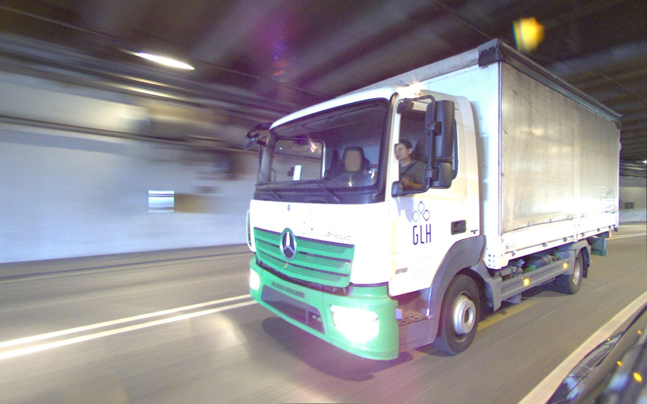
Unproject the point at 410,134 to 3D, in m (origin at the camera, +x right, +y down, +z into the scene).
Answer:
(0.78, -0.53, 2.87)

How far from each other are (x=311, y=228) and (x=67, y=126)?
7.08m

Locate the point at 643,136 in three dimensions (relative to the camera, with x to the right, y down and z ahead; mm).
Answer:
(17708, -3250, 18266)

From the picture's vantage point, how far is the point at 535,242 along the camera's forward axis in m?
3.99

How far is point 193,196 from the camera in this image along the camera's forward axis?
9515mm

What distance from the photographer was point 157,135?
8.52 m

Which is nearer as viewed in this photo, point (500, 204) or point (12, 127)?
point (500, 204)

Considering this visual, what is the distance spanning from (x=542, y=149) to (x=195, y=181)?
328 inches

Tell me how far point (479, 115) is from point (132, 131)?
8.18 m

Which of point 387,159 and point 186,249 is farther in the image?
point 186,249

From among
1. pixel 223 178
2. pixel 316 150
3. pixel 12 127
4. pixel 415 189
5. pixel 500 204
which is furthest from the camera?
pixel 223 178

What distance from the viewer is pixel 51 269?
20.6ft

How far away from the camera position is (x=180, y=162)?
9.33 m

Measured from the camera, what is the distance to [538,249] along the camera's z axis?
4898 mm

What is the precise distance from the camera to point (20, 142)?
718 centimetres

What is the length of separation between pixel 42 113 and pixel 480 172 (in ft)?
29.2

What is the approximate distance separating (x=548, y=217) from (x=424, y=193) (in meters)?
2.47

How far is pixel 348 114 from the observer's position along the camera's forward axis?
334 cm

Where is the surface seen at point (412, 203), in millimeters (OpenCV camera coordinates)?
(804, 48, 2863)

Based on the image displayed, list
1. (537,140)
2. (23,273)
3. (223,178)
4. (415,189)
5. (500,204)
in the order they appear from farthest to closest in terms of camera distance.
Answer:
(223,178) > (23,273) > (537,140) > (500,204) > (415,189)

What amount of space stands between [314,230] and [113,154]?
23.5 feet

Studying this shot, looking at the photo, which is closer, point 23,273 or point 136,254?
point 23,273

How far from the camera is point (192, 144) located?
8.95 m
